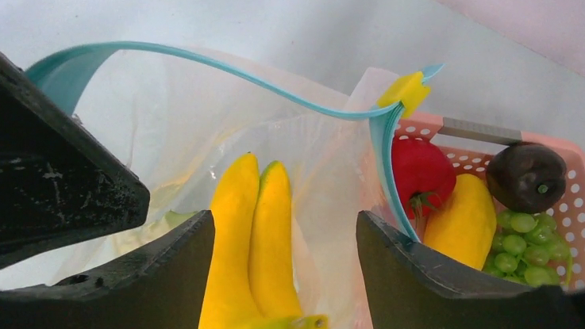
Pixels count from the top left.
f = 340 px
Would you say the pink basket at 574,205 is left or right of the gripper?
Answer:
Right for the pink basket at 574,205.
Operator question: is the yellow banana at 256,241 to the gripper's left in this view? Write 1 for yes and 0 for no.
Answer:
1
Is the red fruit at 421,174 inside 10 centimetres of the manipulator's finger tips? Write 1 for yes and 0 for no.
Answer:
0
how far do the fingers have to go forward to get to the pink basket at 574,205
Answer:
10.6 centimetres or so.
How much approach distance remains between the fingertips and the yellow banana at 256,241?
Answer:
About 3.2 centimetres, forward only.
